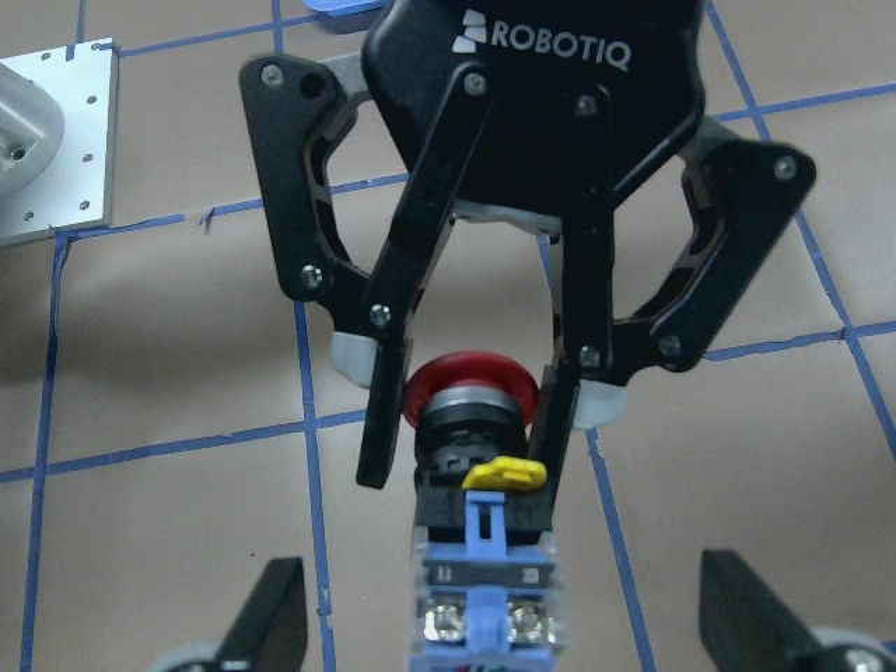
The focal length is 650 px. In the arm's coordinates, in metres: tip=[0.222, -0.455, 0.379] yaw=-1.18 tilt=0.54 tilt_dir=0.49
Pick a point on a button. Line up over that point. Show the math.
Button: pixel (482, 541)
Spot straight below the gripper: (499, 575)
Gap right in the image ≈ -0.004 m
Gap up in the image ≈ 0.009 m
Image right, in the arm's axes = (cos(yaw), sin(yaw)) = (cos(-1.18), sin(-1.18)) = (0.381, -0.925)
Image up, in the arm's axes = (-sin(yaw), cos(yaw)) = (0.925, 0.381)
Move = gap right × image right + gap up × image up = -0.004 × (0.381, -0.925) + 0.009 × (0.925, 0.381) = (0.007, 0.007) m
New position = tip + move = (0.222, -0.455) + (0.007, 0.007) = (0.229, -0.448) m
Length of the move = √(0.007² + 0.007²) = 0.010 m
Lined up already (within 0.02 m)? 0.010 < 0.02, so yes
